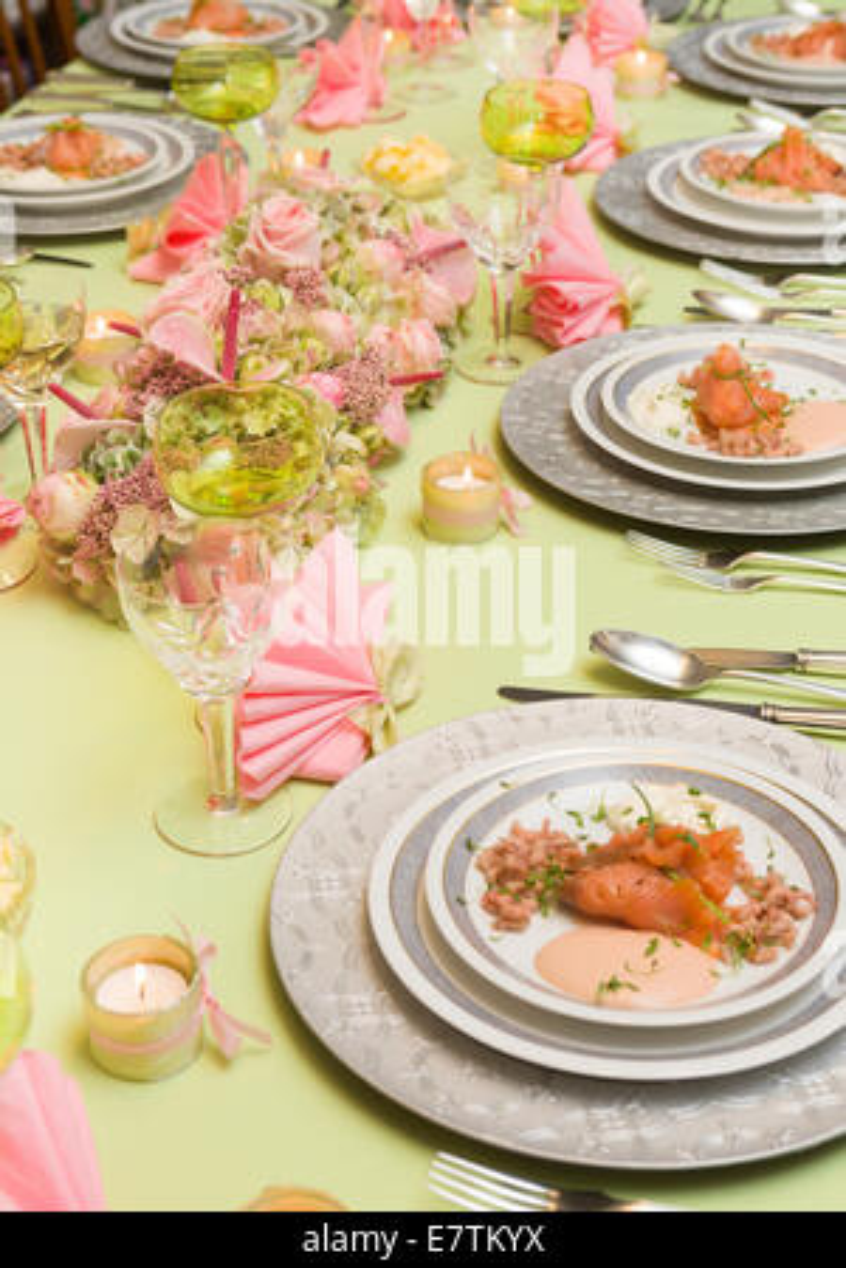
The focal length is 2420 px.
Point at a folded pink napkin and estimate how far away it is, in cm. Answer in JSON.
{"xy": [320, 677], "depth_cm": 128.7}
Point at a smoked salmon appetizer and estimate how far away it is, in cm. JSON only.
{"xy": [647, 886], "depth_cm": 111.7}
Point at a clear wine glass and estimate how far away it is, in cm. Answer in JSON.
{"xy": [210, 663], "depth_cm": 119.5}
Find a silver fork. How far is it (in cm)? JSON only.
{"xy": [517, 1190], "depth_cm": 102.4}
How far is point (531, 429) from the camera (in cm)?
158.5
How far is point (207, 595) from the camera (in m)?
1.208
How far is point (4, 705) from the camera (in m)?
1.332
